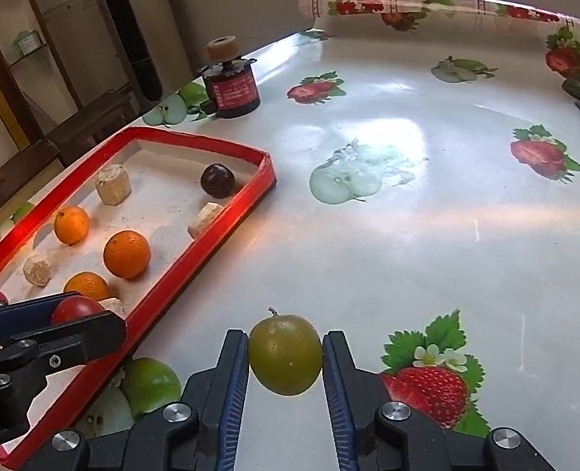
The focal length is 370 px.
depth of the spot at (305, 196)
Depth: 293 millimetres.
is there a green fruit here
yes
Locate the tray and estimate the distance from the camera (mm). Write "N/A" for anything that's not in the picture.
(200, 252), 247 millimetres
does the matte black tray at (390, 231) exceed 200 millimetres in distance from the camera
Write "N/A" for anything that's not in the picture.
N/A
